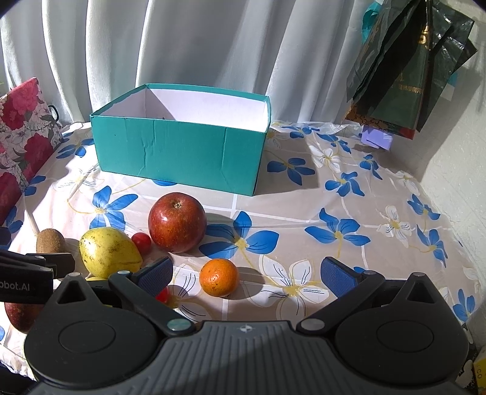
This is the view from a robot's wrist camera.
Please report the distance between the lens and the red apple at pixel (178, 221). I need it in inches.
approx. 9.2 in

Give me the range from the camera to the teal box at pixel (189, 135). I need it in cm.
approx. 29.3 cm

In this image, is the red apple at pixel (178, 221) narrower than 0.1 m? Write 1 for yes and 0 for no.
1

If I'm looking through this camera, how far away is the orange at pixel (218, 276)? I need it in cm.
approx. 20.9 cm

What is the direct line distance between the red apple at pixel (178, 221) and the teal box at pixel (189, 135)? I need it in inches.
approx. 5.0 in

